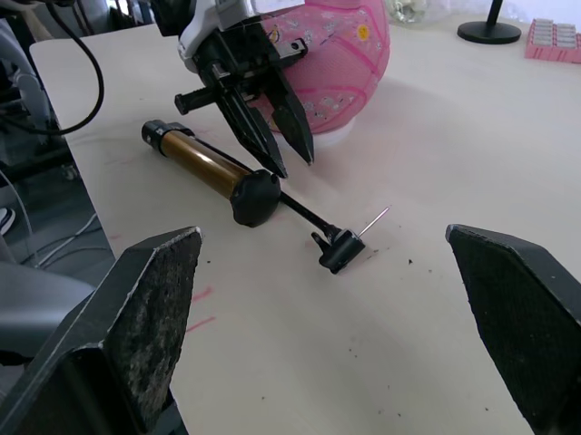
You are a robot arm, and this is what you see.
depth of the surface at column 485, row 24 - 60 cm.
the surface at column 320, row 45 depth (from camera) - 27 cm.
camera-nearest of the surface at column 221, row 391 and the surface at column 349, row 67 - The surface at column 221, row 391.
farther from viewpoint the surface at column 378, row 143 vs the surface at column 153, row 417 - The surface at column 378, row 143.
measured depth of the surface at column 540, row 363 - 7 cm.
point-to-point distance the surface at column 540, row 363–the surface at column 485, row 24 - 70 cm.
